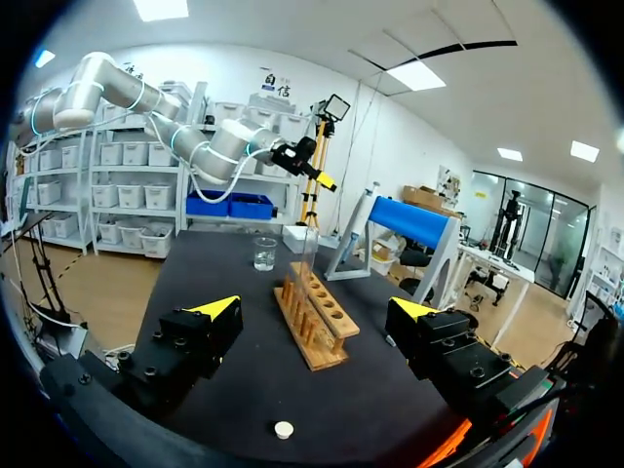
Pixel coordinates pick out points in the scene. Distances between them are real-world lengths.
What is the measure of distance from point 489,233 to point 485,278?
115.07 inches

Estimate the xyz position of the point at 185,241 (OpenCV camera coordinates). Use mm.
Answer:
(-477, 49, 643)

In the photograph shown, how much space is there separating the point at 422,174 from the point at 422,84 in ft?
6.38

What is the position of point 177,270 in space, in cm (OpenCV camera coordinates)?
(-37.5, 11.6, 45.8)

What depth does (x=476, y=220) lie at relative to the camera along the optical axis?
14.778 feet

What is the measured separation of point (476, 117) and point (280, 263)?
368.0cm

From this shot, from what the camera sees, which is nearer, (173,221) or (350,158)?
(173,221)

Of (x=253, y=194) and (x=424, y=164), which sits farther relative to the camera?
(x=424, y=164)

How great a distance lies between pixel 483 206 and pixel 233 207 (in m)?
6.00

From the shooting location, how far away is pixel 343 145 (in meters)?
2.69

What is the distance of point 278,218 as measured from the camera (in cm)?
209.2

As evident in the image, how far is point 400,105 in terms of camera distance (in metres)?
2.91

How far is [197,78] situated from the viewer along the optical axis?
1.64 m

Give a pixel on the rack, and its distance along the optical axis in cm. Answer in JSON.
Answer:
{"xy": [314, 327], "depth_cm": 29.8}

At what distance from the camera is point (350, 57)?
6.045ft

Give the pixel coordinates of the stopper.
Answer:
[284,429]

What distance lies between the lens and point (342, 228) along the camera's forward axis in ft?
10.21

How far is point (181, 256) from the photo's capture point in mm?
532

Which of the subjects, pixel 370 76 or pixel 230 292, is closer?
pixel 230 292
